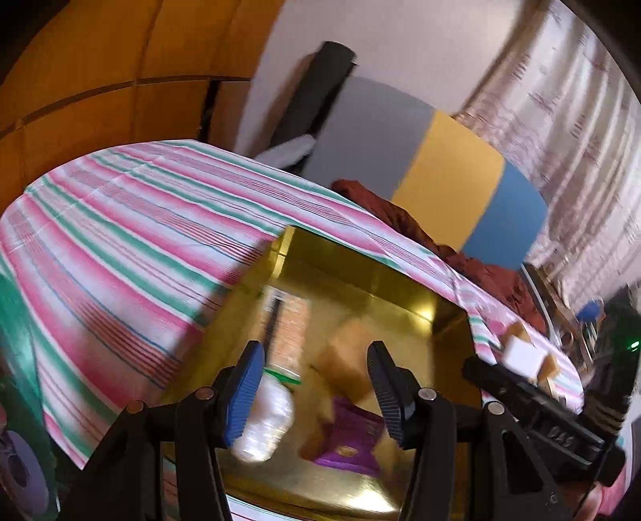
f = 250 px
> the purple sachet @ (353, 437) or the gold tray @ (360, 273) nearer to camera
The purple sachet.
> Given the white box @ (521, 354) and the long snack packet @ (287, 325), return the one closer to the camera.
The long snack packet.
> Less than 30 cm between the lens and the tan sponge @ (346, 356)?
Yes.
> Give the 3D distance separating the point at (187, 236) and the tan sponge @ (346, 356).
24.8 cm.
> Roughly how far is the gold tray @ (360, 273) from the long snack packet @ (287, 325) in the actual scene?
13.1 cm.
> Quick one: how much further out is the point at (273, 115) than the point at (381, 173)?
21.4 cm.
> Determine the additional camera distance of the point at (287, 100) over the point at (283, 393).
84.6 cm.
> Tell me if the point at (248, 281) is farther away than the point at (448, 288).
No.
